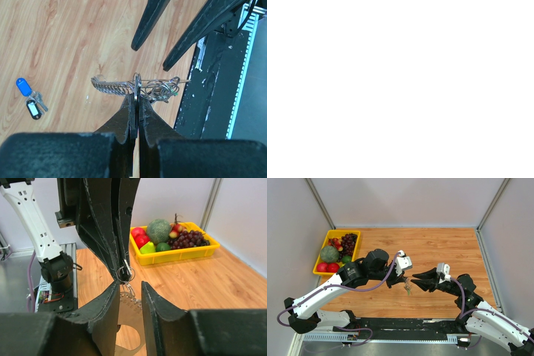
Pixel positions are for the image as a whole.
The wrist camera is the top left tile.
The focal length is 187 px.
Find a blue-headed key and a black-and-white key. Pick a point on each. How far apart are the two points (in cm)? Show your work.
Blue-headed key: at (23, 87), depth ≈ 42.9 cm
Black-and-white key: at (33, 108), depth ≈ 42.3 cm
Offset across the image ≈ 5.5 cm
Depth offset = 42.9 - 42.3 = 0.6 cm
Total distance = √(offset across the image² + depth offset²) = √(5.5² + 0.6²) = 5.5 cm
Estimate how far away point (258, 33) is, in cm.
45.4
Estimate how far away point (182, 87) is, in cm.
44.0
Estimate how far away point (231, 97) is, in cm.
43.4
